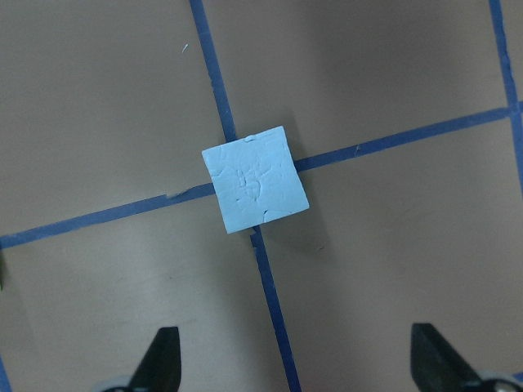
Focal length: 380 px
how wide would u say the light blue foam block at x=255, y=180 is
Approx. 5.6 centimeters
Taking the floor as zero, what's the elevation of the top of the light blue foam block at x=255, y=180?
Approx. 6.0 centimeters
